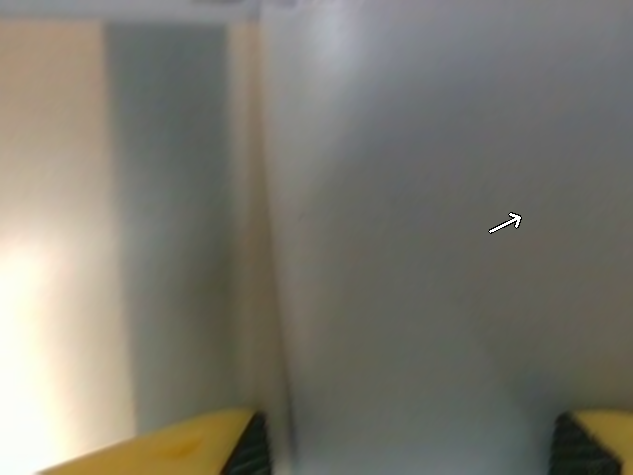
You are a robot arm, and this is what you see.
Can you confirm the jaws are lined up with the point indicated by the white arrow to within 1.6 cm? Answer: No.
